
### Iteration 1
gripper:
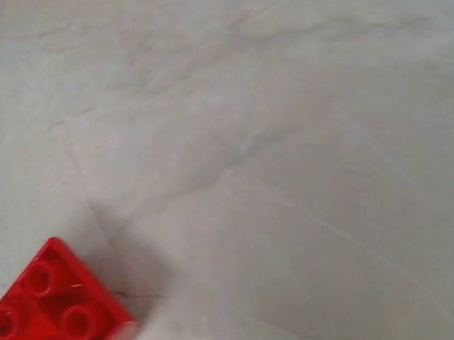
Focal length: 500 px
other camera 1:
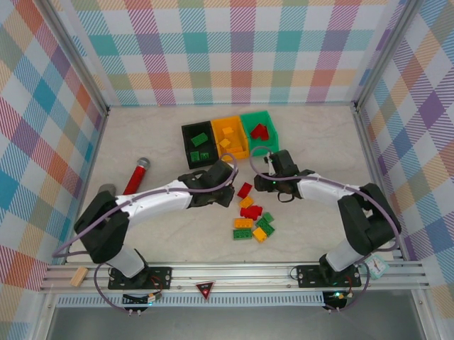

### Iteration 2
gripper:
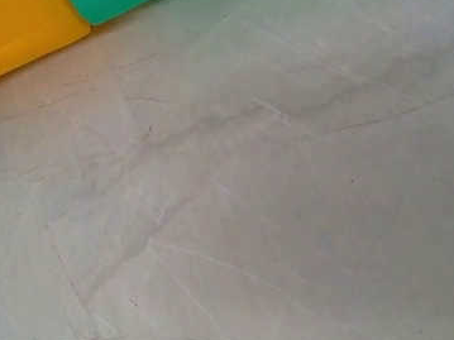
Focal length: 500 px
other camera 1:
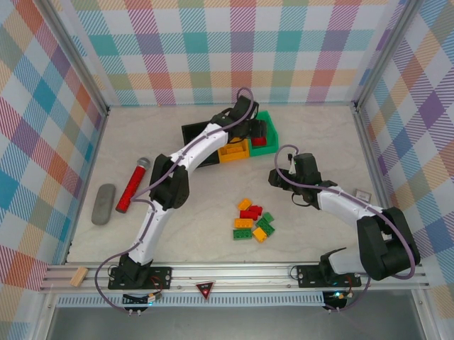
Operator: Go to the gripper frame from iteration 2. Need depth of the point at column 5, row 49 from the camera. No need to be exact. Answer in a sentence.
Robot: In camera coordinates, the point at column 5, row 49 has a depth of 0.21 m.
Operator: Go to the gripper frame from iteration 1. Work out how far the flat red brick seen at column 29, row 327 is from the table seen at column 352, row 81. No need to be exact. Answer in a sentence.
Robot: Going straight from the flat red brick seen at column 29, row 327 to the table seen at column 352, row 81 covers 0.11 m.
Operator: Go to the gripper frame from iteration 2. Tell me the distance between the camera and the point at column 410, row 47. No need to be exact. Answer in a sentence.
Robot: The depth at the point at column 410, row 47 is 0.16 m.
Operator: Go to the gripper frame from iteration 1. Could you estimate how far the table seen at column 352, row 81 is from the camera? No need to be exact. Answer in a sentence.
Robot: Looking through the camera, the table seen at column 352, row 81 is about 0.13 m away.
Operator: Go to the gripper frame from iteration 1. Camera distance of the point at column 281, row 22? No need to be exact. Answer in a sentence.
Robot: The estimated depth of the point at column 281, row 22 from the camera is 0.14 m.
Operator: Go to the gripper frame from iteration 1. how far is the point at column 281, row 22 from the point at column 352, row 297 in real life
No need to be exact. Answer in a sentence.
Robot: The estimated distance from the point at column 281, row 22 to the point at column 352, row 297 is 0.08 m.
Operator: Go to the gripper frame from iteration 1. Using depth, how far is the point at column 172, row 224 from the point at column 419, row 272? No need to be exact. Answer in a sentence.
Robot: As the crow flies, the point at column 172, row 224 to the point at column 419, row 272 is 0.07 m.
